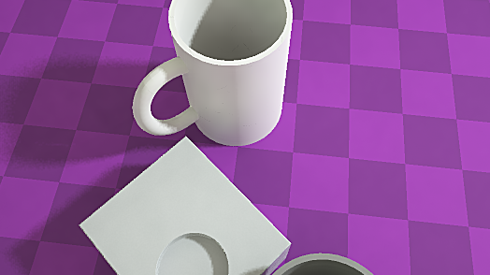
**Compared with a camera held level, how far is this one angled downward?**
approx. 66 deg

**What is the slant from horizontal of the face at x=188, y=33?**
approx. 90 deg

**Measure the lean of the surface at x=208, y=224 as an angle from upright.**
approx. 90 deg

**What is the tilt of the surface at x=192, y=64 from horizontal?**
approx. 90 deg

